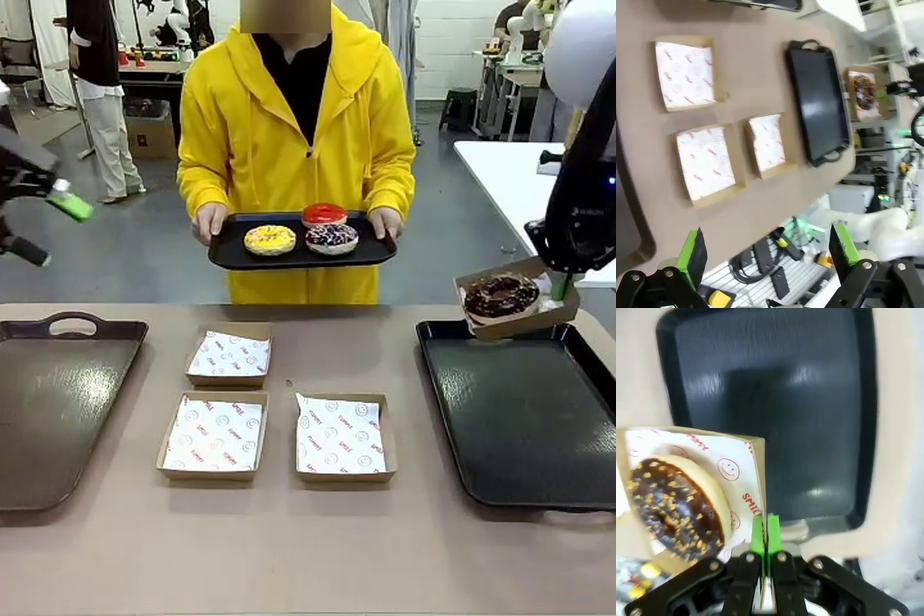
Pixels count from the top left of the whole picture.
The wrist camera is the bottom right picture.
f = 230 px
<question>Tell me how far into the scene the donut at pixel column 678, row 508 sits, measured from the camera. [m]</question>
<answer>0.134 m.</answer>
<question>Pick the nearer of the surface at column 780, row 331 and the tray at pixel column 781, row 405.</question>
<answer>The surface at column 780, row 331.</answer>
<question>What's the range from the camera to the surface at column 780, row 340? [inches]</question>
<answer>11.0 in.</answer>
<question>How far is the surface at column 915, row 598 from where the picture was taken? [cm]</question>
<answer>213.8 cm.</answer>
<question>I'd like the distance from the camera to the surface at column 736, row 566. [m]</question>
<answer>0.096 m.</answer>
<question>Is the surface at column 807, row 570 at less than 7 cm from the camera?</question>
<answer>Nope.</answer>
